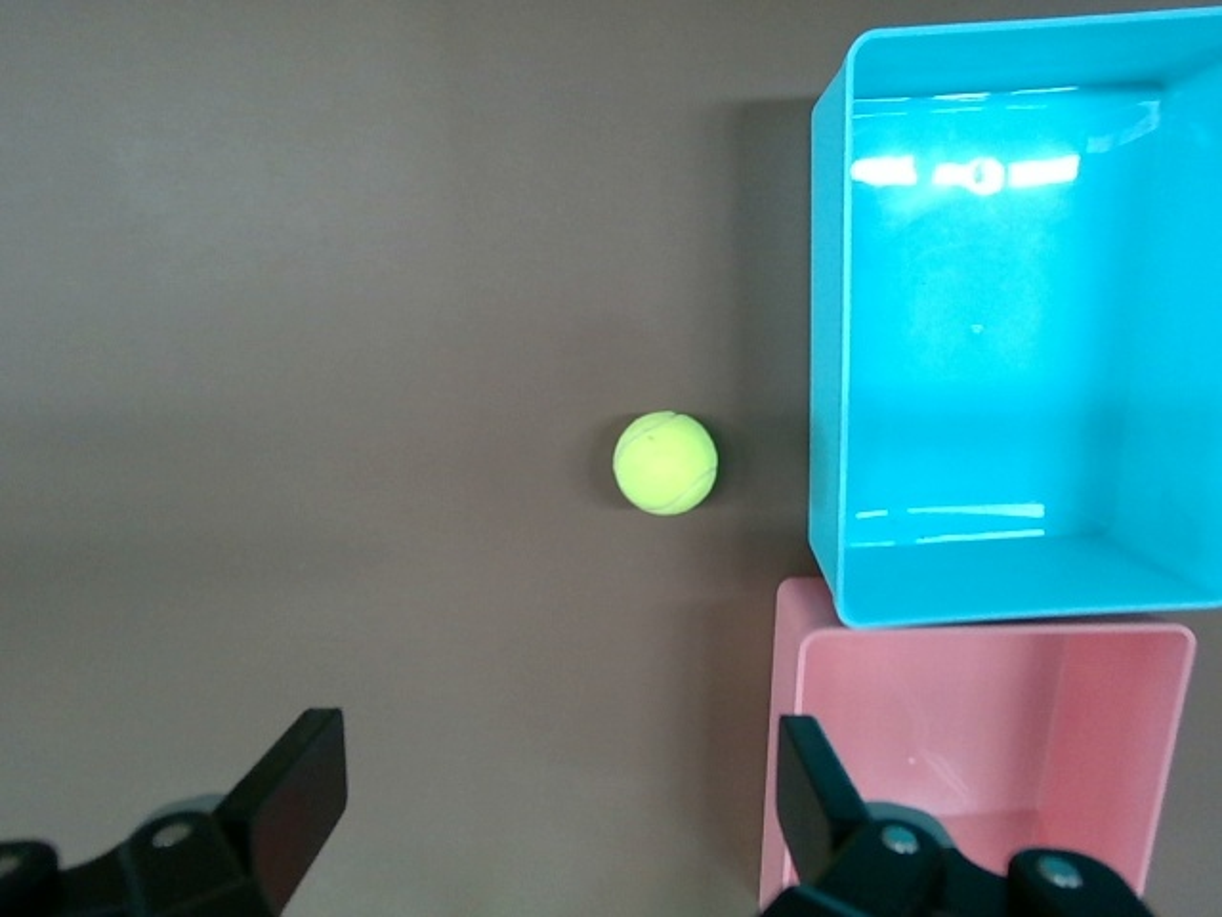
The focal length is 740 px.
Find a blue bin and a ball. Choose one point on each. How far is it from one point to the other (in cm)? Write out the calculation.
Blue bin: at (993, 344), depth ≈ 49.6 cm
Ball: at (665, 463), depth ≈ 44.5 cm
Gap in the image plane ≈ 23.9 cm
Depth gap = 49.6 - 44.5 = 5.1 cm
Distance = √(gap in the image plane² + depth gap²) = √(23.9² + 5.1²) = 24.4 cm
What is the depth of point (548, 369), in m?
0.49
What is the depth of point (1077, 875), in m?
0.09
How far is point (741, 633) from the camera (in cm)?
54.4
